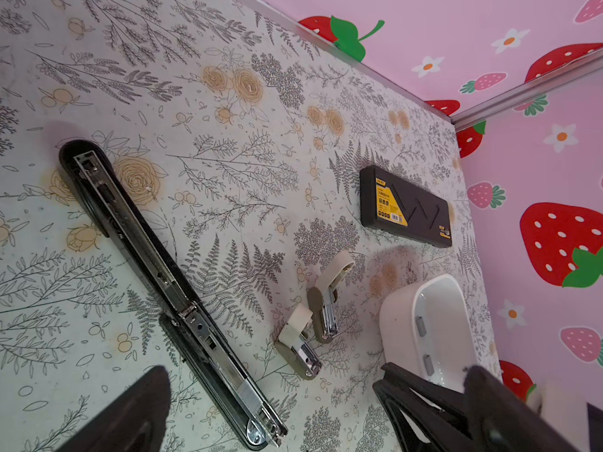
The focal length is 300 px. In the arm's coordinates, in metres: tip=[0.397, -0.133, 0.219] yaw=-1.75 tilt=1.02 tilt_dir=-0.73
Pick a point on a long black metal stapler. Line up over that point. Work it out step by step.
Long black metal stapler: at (190, 328)
Where the gripper would land: (149, 350)
Offset right in the image ~ 0.020 m
Offset up in the image ~ 0.016 m
Image right, in the arm's axes = (cos(yaw), sin(yaw)) = (cos(-1.75), sin(-1.75)) = (-0.178, -0.984)
Image up, in the arm's axes = (-sin(yaw), cos(yaw)) = (0.984, -0.178)
Move = offset right * image right + offset up * image up = 0.020 * (-0.178, -0.984) + 0.016 * (0.984, -0.178) = (0.012, -0.023) m
New position = tip + move = (0.397, -0.133) + (0.012, -0.023) = (0.409, -0.156) m
Length of the move = sqrt(0.012**2 + (-0.023)**2) = 0.026 m
Lined up already (within 0.02 m)? 0.026 >= 0.02, so no
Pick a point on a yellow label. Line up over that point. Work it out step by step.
Yellow label: at (387, 204)
Where the gripper would land: (149, 350)
Offset right in the image ~ 0.296 m
Offset up in the image ~ 0.179 m
Image right, in the arm's axes = (cos(yaw), sin(yaw)) = (cos(-1.75), sin(-1.75)) = (-0.178, -0.984)
Image up, in the arm's axes = (-sin(yaw), cos(yaw)) = (0.984, -0.178)
Move = offset right * image right + offset up * image up = 0.296 * (-0.178, -0.984) + 0.179 * (0.984, -0.178) = (0.123, -0.323) m
New position = tip + move = (0.397, -0.133) + (0.123, -0.323) = (0.520, -0.456) m
Length of the move = sqrt(0.123**2 + (-0.323)**2) = 0.346 m
Lined up already (within 0.02 m)? 0.346 >= 0.02, so no
